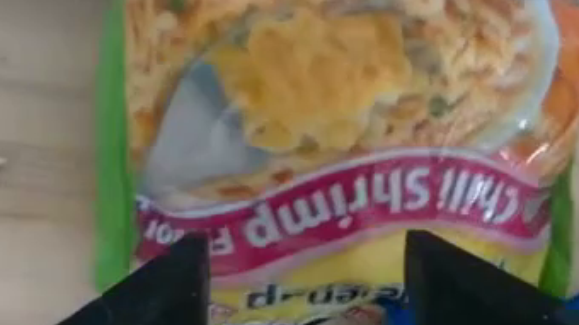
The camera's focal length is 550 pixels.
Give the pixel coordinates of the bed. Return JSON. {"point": null}
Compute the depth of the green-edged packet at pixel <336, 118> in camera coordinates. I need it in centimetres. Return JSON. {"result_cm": 11.6}
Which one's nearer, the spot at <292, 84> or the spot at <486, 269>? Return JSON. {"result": "spot at <486, 269>"}
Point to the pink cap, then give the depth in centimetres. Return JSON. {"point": null, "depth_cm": null}
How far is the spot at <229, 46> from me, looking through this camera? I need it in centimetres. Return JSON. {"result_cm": 11.4}
